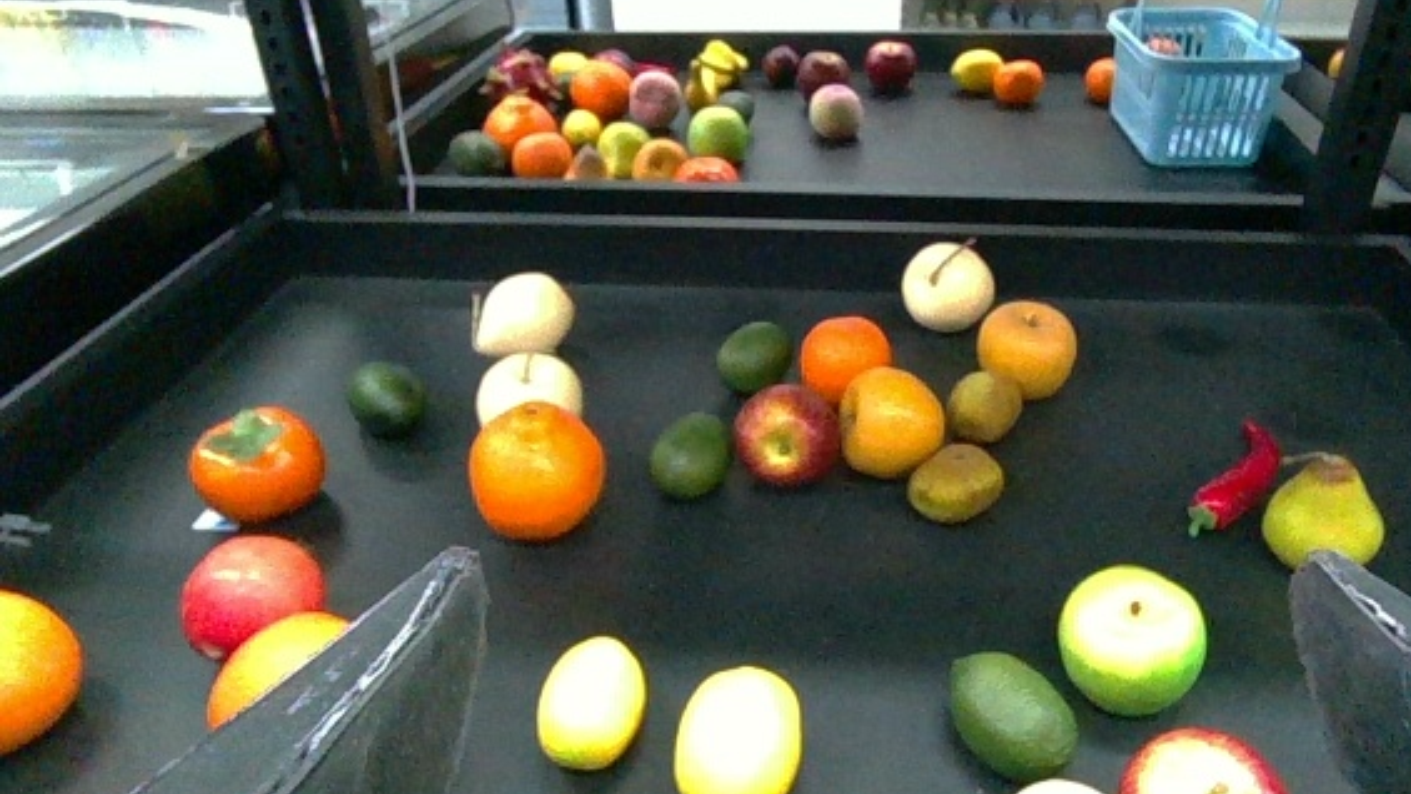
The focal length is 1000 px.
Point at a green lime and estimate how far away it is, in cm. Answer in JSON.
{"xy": [1012, 715], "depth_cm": 53.6}
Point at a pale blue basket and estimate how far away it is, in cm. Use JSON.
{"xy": [1194, 108], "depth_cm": 122.9}
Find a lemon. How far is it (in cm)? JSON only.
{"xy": [740, 740], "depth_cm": 51.8}
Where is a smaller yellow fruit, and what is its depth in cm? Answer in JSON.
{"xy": [975, 71], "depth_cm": 150.2}
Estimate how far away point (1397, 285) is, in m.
0.933
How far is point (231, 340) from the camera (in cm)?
96.3
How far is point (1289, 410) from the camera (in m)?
0.839
